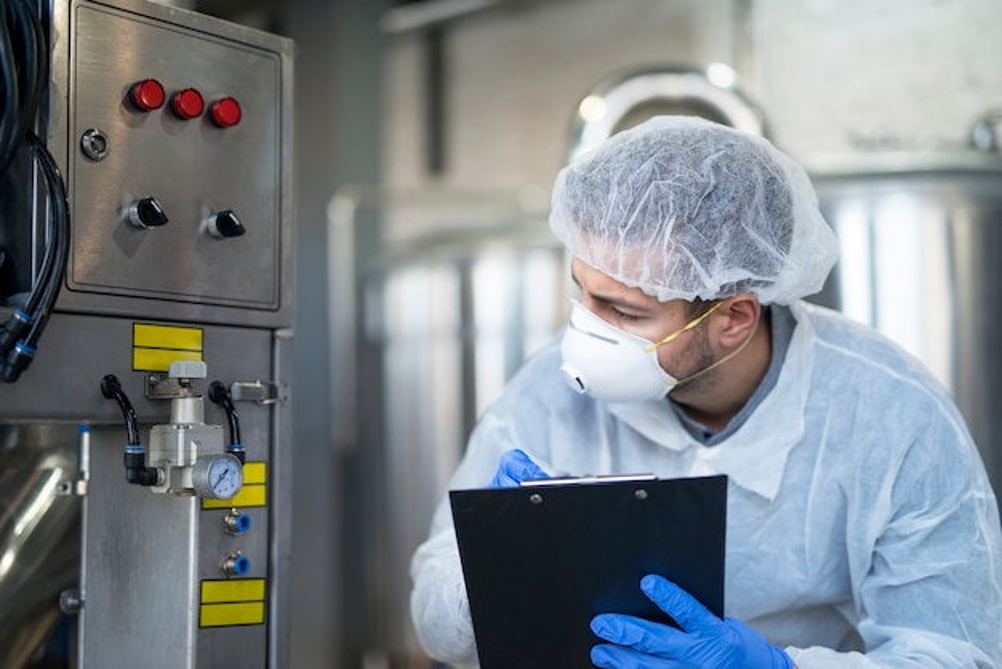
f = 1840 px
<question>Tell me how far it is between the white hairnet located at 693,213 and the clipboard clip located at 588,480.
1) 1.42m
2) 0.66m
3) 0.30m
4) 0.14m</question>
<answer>3</answer>
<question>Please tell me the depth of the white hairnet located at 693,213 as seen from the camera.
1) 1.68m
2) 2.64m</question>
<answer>1</answer>
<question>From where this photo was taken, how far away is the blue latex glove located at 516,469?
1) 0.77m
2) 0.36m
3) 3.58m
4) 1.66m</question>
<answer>4</answer>
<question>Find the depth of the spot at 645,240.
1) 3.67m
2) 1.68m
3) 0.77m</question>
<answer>2</answer>
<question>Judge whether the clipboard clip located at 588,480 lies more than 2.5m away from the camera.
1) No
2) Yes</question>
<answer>1</answer>
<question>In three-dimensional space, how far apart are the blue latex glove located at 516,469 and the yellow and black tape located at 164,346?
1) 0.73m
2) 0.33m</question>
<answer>2</answer>
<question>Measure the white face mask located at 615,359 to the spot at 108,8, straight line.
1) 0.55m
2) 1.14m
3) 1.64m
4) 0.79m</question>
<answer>1</answer>
